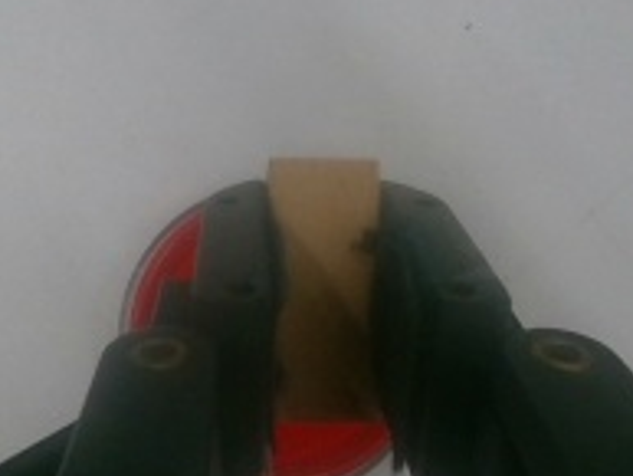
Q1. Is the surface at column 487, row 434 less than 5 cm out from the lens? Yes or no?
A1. No

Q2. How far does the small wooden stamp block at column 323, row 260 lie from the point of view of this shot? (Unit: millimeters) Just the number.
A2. 99

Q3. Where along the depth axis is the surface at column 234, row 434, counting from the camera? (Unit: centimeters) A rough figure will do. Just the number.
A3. 8

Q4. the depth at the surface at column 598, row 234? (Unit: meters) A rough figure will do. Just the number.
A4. 0.22

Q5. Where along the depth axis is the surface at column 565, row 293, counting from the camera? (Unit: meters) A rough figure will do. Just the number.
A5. 0.21

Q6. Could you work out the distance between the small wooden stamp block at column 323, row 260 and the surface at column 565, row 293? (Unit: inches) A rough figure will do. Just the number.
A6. 5

